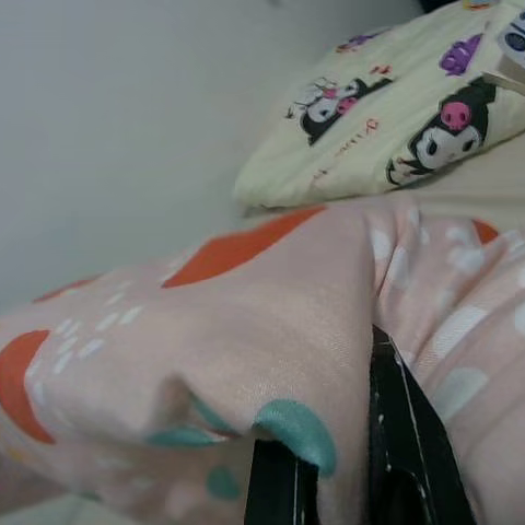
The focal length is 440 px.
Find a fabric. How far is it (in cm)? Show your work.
Location: (396, 106)
Edges: (235, 192), (498, 52)
Apparent span = √((498 - 235)² + (192 - 52)²) = 298 px
Real span ≈ 55.3 cm
Depth = focal length × real span / apparent span = 440 × 55.3 / 298 = 81.7 cm
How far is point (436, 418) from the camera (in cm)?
7.0
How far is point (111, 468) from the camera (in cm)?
14.9
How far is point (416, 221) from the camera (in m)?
0.132
